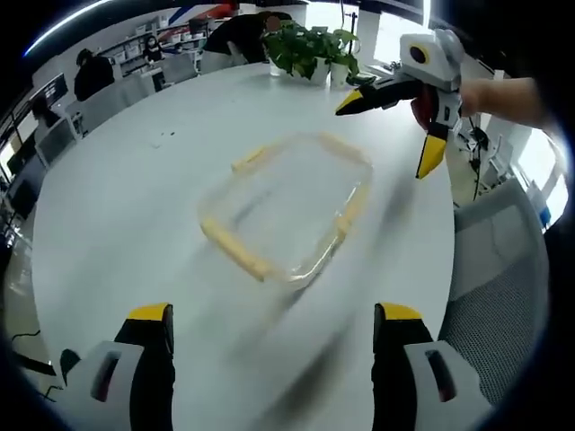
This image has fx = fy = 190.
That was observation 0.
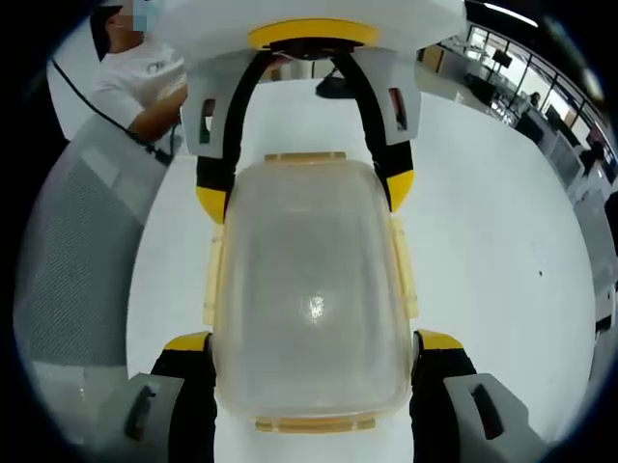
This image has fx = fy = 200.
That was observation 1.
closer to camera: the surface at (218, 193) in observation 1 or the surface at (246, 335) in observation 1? the surface at (246, 335) in observation 1
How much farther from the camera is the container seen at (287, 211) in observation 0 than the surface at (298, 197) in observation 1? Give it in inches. 4.6 in
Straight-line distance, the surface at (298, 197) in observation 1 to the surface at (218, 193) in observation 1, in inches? approx. 2.1 in
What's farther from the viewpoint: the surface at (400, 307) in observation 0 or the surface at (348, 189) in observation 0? the surface at (348, 189) in observation 0
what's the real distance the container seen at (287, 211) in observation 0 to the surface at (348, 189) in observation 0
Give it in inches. approx. 4.0 in
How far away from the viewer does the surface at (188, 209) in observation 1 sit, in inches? approx. 8.7 in
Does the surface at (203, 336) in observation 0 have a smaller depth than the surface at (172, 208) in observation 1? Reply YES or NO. YES
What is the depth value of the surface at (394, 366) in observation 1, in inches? approx. 3.3 in
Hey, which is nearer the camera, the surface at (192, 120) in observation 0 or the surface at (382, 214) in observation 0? the surface at (382, 214) in observation 0
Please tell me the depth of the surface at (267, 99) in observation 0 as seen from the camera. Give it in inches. approx. 18.8 in
